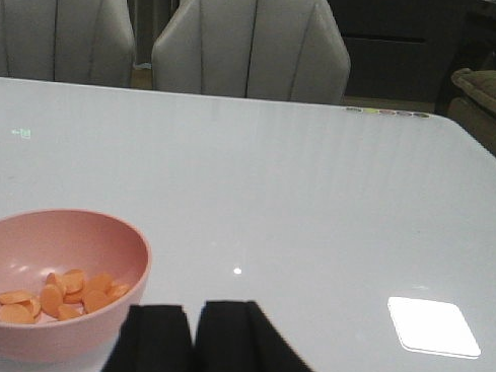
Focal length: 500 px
How far are you from the ham at (64, 295)? Measure from the fingertips.
=> About 26.9 cm.
quick check: the bowl at (44, 288) left or right of the tool tip
=> Left.
How much farther forward along the gripper's pointing direction is the bowl at (44, 288) than the fingertips?
=> About 22.5 cm.
